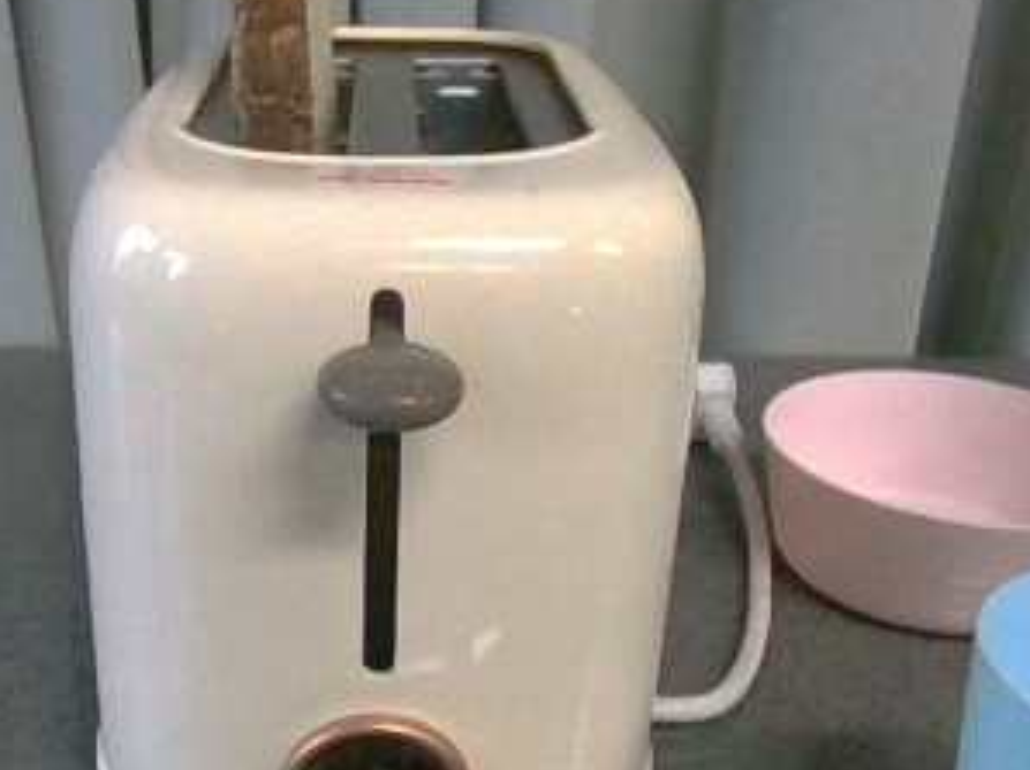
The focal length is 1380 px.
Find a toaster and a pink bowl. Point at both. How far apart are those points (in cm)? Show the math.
Toaster: at (381, 367), depth ≈ 23.3 cm
Pink bowl: at (1021, 485), depth ≈ 47.0 cm
Gap in the image plane ≈ 23.0 cm
Depth gap = 47.0 - 23.3 = 23.7 cm
Distance = sqrt(gap in the image plane^2 + depth gap^2) = sqrt(23.0^2 + 23.7^2) = 33.0 cm
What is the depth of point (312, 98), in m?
0.307
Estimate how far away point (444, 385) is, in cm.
23.2
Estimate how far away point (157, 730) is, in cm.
29.5
